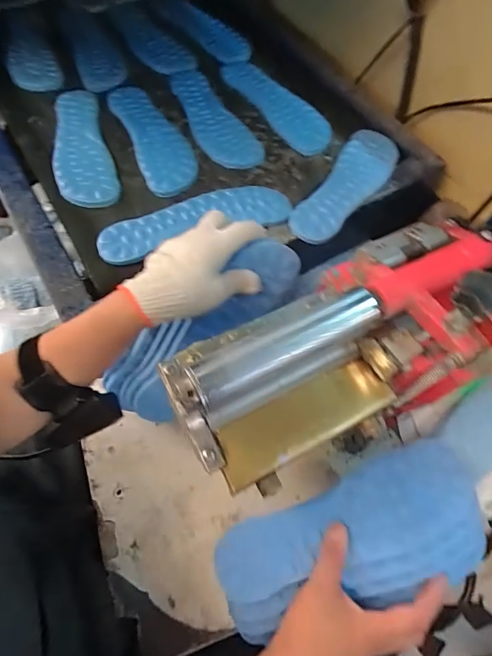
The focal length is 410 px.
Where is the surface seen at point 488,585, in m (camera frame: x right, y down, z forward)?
(0.272, 0.289, 0.456)

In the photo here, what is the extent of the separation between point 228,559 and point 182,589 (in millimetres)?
122

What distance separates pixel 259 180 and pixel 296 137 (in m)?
0.118

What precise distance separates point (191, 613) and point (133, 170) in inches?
22.23

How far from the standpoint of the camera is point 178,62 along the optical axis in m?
0.704

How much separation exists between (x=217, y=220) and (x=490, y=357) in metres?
0.282

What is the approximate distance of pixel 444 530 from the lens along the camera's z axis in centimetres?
35.0

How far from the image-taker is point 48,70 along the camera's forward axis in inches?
25.89

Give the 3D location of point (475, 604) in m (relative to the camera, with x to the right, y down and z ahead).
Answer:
(0.258, 0.312, 0.458)

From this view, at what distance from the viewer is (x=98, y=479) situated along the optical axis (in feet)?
1.618

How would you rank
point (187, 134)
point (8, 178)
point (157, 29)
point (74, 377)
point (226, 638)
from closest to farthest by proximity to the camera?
point (74, 377)
point (226, 638)
point (8, 178)
point (187, 134)
point (157, 29)

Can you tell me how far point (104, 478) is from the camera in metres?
0.494

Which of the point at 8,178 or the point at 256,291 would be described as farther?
the point at 8,178

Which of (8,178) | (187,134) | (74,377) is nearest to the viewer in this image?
(74,377)

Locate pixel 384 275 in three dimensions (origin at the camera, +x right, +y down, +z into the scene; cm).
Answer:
(12.0, -4.5, 35.1)

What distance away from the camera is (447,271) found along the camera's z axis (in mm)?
351

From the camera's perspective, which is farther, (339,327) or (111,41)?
(111,41)

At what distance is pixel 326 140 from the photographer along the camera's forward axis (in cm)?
62.1

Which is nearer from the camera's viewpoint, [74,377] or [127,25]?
[74,377]

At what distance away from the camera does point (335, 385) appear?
0.345 m

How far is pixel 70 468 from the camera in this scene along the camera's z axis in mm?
491

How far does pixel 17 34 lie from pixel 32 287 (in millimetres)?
534

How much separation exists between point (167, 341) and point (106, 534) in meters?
0.234
